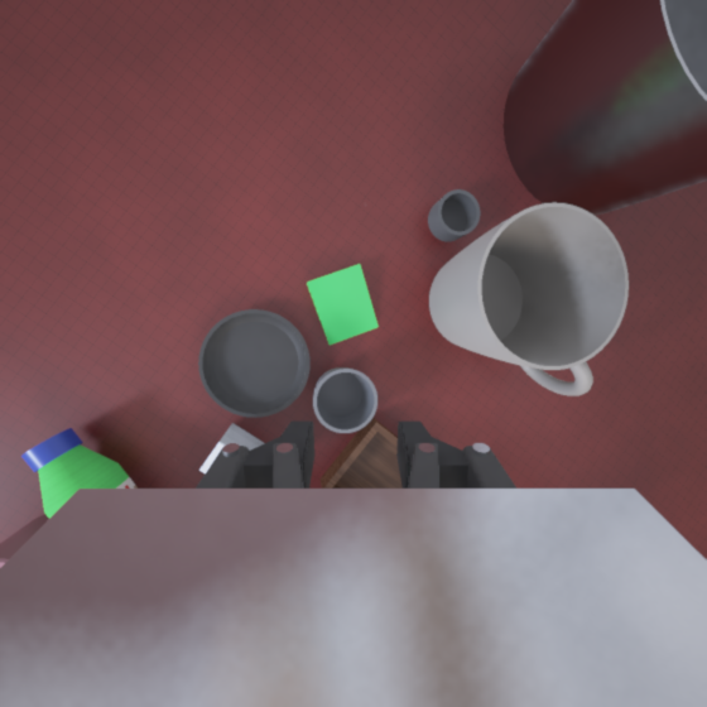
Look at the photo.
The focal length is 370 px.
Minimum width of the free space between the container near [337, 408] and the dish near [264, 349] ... 0.8 centimeters
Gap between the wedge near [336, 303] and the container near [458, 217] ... 6.8 centimeters
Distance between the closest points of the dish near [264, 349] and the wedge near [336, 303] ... 1.9 centimeters
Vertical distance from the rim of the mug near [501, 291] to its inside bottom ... 9.2 centimeters
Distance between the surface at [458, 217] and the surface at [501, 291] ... 6.9 centimeters
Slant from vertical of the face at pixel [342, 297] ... 75 degrees
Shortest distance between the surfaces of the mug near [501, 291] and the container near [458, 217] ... 1.0 centimeters
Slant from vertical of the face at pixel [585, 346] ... 2 degrees
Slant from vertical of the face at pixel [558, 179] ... 3 degrees
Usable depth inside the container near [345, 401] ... 3.4 centimeters
